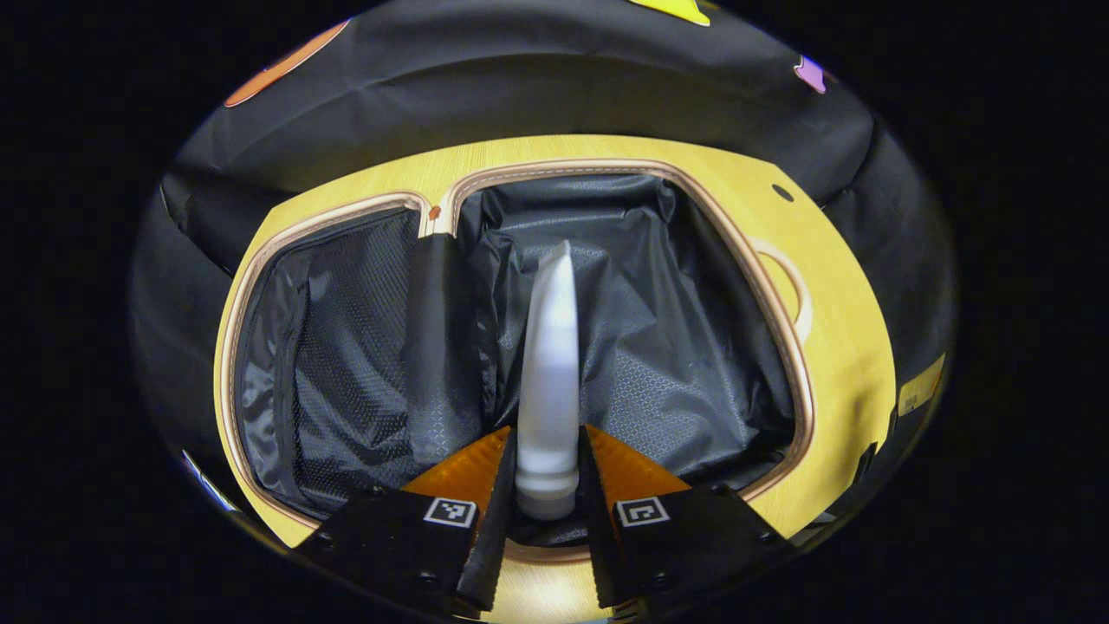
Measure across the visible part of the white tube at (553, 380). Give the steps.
Real size ≈ 3.0 cm
Opposite edges: (521, 379), (579, 381)
Size in the image = √((579 − 521)² + (381 − 379)²) = 58 px
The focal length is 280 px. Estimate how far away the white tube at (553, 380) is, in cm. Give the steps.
Depth = focal length × real size ÷ size in the image = 280 × 3.0 ÷ 58 = 14.5 cm
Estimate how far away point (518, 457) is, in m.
0.116
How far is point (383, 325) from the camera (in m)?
0.168
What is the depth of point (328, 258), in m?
0.190
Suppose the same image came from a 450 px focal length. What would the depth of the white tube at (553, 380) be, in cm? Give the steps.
Depth = focal length × real size ÷ size in the image = 450 × 3.0 ÷ 58 = 23.3 cm
